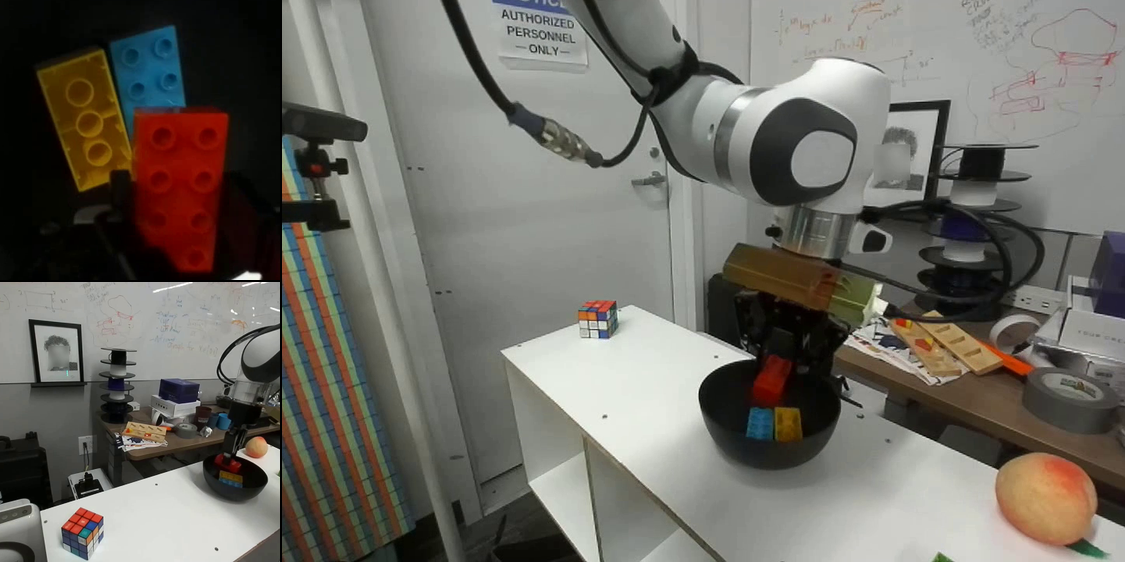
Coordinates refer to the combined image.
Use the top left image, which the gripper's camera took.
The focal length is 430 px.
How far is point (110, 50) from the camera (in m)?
0.19
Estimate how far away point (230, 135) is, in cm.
23.7
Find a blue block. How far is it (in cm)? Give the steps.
Location: (147, 63)
Edge pixels: (117, 88), (182, 73)
Span in the image = √((182 - 117)² + (88 - 73)²) = 67 px
Physical span ≈ 3.0 cm
Depth = focal length · physical span / span in the image = 430 · 3.0 / 67 = 19.3 cm
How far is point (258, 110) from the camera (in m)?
0.23
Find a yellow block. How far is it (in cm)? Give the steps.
Location: (85, 121)
Edge pixels: (55, 130), (119, 109)
Span in the image = √((119 - 55)² + (130 - 109)²) = 67 px
Physical span ≈ 3.2 cm
Depth = focal length · physical span / span in the image = 430 · 3.2 / 67 = 20.5 cm
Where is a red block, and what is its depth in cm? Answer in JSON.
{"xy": [179, 179], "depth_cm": 15.5}
